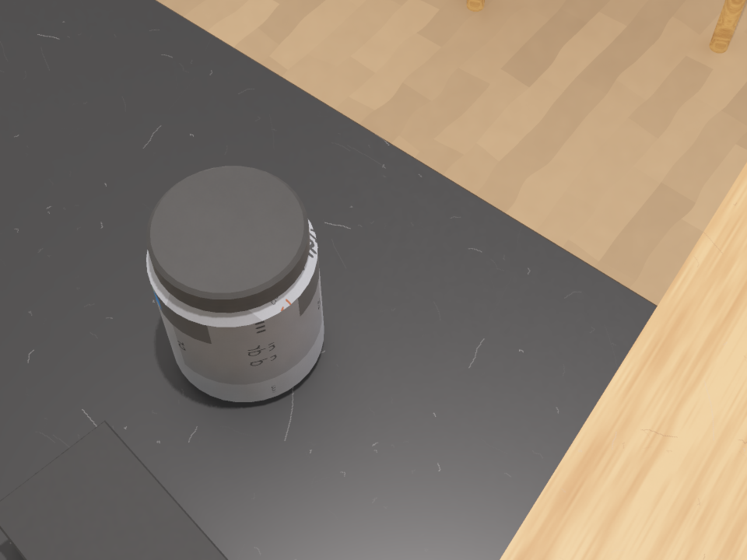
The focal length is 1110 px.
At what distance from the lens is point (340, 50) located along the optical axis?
1.70 meters

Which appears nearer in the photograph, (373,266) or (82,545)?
(82,545)

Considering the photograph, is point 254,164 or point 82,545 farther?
point 254,164

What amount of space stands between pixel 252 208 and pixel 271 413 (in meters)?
0.11

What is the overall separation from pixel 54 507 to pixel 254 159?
0.24 meters

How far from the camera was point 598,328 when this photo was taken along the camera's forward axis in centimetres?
56.7

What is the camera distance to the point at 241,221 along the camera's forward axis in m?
0.48

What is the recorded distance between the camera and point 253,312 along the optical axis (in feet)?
1.56

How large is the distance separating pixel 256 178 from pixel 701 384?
243 mm

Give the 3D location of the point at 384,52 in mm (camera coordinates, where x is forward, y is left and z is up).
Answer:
(1697, -16, 349)

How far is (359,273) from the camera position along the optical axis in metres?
0.58

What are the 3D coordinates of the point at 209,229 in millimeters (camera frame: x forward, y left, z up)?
(479, 71, 22)

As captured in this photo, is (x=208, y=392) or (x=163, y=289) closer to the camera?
(x=163, y=289)

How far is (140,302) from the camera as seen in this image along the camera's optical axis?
576mm

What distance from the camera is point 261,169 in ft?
2.04

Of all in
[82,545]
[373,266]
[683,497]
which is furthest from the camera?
[373,266]

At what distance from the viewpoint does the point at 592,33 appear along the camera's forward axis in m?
1.72

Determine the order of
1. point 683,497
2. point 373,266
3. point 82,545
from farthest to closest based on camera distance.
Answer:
1. point 373,266
2. point 683,497
3. point 82,545

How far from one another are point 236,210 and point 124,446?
0.12m

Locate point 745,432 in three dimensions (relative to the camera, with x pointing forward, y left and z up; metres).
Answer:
(0.536, -0.180, -0.074)

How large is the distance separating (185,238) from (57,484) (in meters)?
0.12

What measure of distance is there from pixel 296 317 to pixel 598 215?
1.10 meters

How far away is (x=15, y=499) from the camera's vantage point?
475 mm
